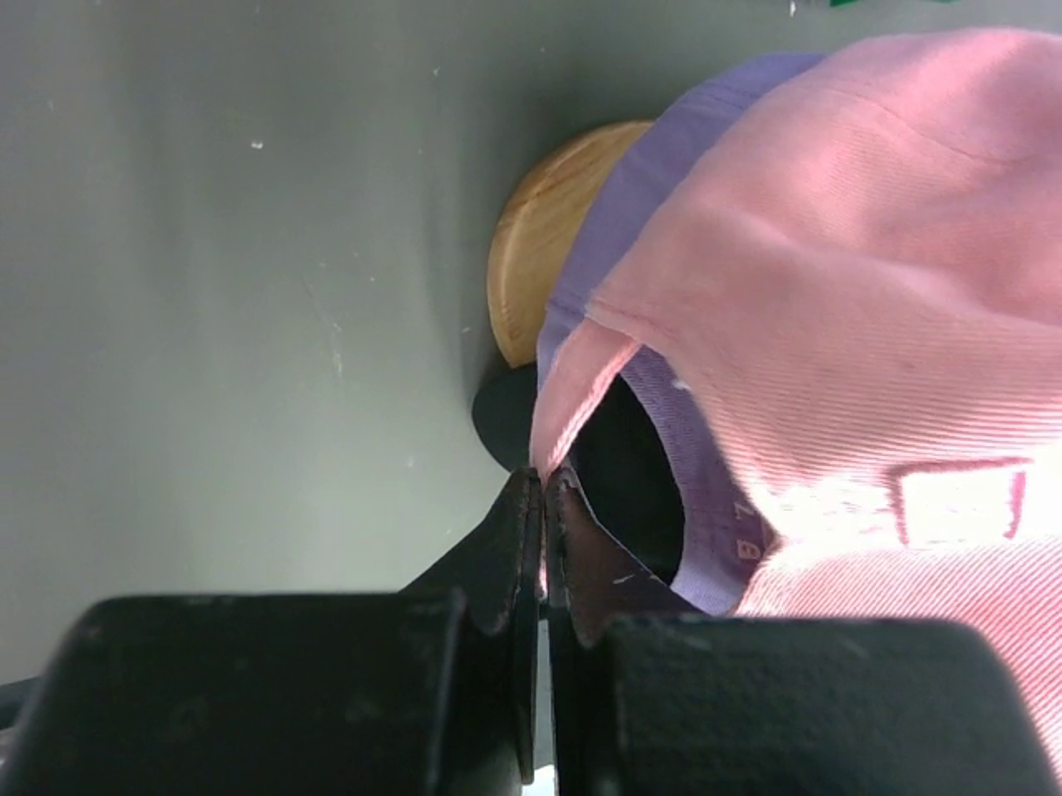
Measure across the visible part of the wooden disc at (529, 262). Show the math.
Physical size ≈ 10.7 cm
Edge pixels: (494, 335), (595, 129)
Size in the image = √((595 − 494)² + (335 − 129)²) = 229 px
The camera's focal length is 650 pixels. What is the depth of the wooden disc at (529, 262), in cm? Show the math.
Depth = focal length × physical size ÷ size in the image = 650 × 10.7 ÷ 229 = 30.4 cm
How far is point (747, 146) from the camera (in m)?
0.149
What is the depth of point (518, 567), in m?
0.088
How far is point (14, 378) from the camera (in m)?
0.254
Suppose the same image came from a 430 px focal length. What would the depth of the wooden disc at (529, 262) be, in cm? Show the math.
Depth = focal length × physical size ÷ size in the image = 430 × 10.7 ÷ 229 = 20.1 cm
